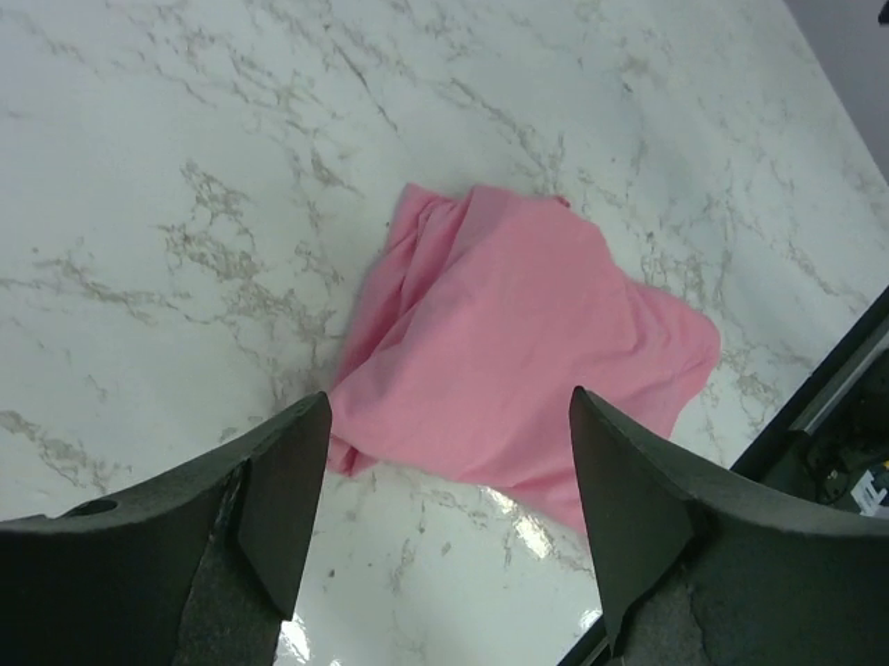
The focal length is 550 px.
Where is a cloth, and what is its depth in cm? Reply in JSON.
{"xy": [497, 305], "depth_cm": 38.9}
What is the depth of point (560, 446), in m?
0.43
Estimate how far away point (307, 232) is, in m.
0.41
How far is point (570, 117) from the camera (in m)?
0.51
